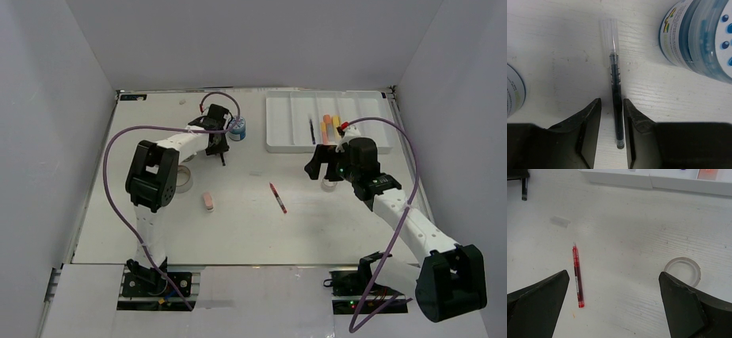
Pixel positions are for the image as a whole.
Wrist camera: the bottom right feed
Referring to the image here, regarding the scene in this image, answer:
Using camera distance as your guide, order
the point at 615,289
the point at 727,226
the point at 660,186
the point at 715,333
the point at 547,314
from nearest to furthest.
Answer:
the point at 715,333 → the point at 547,314 → the point at 727,226 → the point at 660,186 → the point at 615,289

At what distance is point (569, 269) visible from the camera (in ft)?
1.024

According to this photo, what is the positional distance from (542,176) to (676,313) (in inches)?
15.14

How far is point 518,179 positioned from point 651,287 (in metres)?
0.370

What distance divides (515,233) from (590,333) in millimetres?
283

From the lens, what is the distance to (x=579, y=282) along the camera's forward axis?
0.972 ft

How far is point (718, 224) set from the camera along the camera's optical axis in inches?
9.14

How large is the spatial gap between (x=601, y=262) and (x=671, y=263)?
0.398 feet

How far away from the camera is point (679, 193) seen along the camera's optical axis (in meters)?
0.254

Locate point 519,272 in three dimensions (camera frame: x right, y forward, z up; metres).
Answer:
(-0.226, 0.356, -0.043)

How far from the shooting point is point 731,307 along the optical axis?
0.070 m

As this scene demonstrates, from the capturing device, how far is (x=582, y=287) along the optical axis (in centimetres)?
29.9

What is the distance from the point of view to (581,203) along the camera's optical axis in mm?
315

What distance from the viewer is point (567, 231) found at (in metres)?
0.320

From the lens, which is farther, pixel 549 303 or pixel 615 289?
pixel 615 289

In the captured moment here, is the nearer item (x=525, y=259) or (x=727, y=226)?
(x=727, y=226)

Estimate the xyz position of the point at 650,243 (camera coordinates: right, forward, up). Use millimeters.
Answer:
(51, 263, 16)
